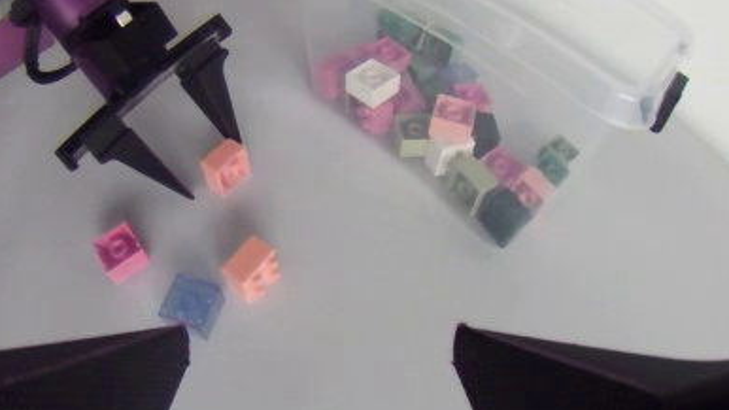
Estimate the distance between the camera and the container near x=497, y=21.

18.2 cm.

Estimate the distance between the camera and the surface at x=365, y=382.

24.9 cm.

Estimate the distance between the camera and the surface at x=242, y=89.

40.2 cm.

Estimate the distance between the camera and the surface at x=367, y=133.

37.1 cm.

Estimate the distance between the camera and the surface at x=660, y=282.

31.1 cm.

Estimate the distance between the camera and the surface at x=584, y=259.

31.8 cm.

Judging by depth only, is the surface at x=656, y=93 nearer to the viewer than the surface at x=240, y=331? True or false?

True.

